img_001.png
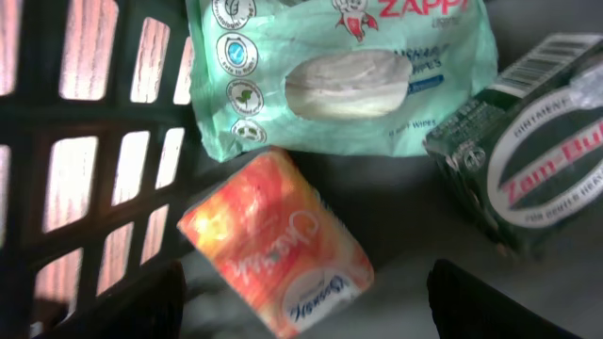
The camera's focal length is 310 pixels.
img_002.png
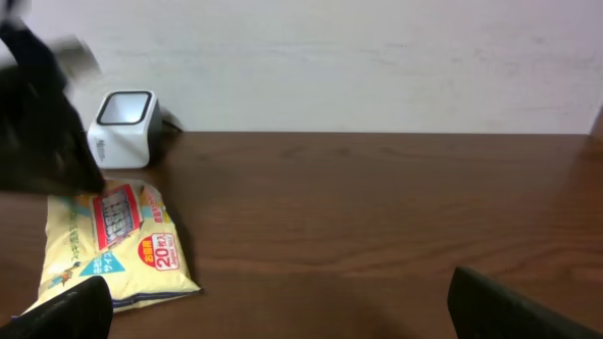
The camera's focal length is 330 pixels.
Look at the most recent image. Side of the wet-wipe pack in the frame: left.
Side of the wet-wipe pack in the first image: right.
